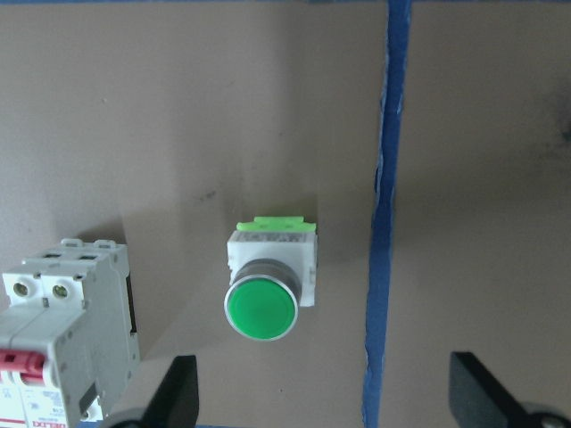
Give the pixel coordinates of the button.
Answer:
(264, 284)

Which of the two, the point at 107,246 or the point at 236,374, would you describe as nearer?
the point at 107,246

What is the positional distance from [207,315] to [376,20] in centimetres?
16.7

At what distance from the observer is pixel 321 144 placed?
0.626ft

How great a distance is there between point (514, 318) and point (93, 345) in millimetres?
205

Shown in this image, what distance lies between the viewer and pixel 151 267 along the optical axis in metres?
0.218

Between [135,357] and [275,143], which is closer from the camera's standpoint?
[275,143]

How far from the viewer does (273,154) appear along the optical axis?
0.637ft

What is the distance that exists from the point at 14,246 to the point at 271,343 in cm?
14.8

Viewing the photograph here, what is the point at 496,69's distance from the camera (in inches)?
6.89

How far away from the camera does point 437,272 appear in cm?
20.6

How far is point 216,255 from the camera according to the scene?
0.213 m

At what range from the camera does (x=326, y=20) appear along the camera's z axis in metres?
0.175

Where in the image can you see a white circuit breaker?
(62, 333)

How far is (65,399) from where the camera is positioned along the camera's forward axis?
6.57 inches

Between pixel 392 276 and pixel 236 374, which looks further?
pixel 236 374

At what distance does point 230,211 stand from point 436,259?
0.343ft

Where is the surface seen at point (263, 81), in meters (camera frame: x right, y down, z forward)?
(-0.012, -0.058, 0.185)

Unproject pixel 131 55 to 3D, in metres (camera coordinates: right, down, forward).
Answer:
(-0.072, -0.070, 0.186)
